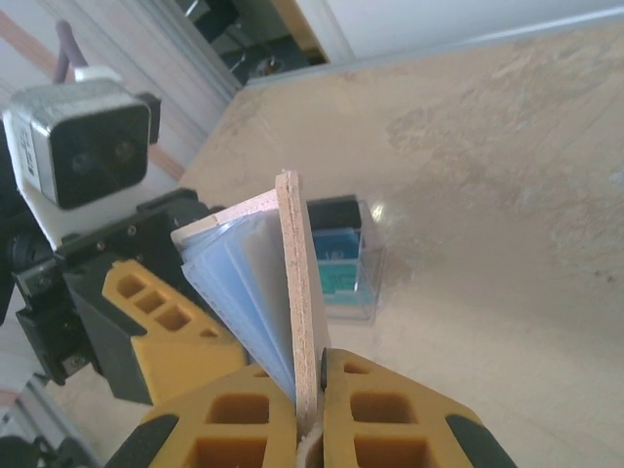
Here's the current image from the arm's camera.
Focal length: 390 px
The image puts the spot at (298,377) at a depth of 0.070m.
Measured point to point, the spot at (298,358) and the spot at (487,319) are 0.324m apart.
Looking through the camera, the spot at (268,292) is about 0.079m away.
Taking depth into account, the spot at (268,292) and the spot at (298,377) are 0.018m apart.
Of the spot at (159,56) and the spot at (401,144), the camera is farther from the spot at (159,56).
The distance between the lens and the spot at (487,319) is 0.346m.
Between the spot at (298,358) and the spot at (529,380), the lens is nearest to the spot at (298,358).
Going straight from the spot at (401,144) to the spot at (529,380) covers 0.326m.
